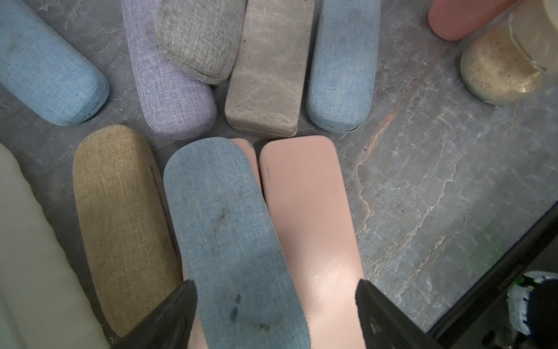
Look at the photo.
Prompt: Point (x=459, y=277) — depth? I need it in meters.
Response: 0.189 meters

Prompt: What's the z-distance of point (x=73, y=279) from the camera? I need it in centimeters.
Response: 13.9 centimeters

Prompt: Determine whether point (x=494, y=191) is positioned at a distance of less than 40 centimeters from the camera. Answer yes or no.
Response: yes

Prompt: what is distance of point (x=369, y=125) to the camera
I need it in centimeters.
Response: 21.0 centimeters

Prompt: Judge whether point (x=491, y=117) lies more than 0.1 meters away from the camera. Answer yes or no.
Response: yes

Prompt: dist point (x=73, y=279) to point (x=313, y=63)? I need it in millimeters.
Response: 250 millimeters

